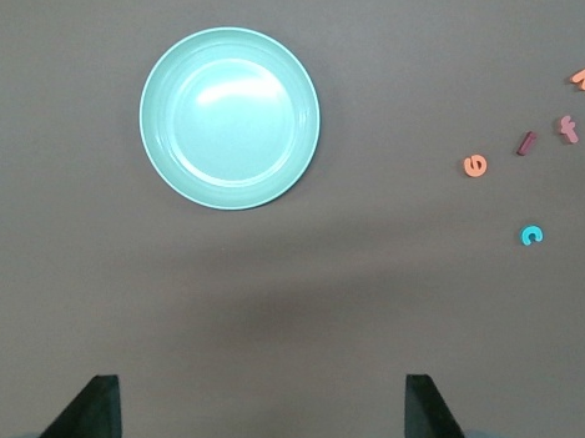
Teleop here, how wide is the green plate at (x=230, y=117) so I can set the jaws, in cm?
19.8 cm
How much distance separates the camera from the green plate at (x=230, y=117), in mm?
547 mm
